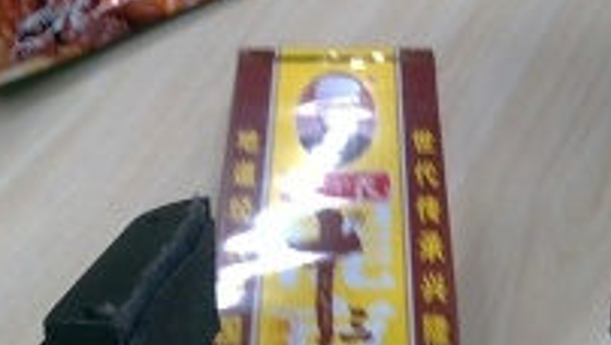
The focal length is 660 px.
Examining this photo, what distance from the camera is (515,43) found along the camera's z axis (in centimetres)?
22.9

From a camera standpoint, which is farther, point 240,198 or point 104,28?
point 104,28

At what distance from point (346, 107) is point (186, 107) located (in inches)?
2.38

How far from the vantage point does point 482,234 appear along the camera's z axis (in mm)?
187

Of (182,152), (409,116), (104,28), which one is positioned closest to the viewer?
(409,116)

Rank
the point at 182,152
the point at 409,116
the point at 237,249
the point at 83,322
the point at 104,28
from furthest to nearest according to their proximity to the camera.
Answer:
the point at 104,28 → the point at 182,152 → the point at 409,116 → the point at 237,249 → the point at 83,322

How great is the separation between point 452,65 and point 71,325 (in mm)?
181

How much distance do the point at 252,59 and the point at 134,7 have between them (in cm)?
6.2

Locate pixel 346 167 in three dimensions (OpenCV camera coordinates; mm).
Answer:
(11, -1, 174)

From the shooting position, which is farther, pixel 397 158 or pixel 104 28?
pixel 104 28

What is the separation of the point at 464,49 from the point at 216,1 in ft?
0.301

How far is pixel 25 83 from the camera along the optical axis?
0.748ft

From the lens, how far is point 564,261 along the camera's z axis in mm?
181

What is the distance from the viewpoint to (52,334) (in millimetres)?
70

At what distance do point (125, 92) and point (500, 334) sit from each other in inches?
5.58

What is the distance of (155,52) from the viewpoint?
9.19 inches

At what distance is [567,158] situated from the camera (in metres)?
0.201

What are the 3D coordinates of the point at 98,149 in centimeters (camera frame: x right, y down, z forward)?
(-6.4, -0.7, 21.1)

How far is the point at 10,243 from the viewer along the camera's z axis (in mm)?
194

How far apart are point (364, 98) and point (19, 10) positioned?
0.420 feet

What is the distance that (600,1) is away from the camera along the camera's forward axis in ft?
0.785

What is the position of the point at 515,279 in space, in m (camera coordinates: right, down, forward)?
(0.059, 0.030, 0.179)

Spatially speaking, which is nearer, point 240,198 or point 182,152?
point 240,198
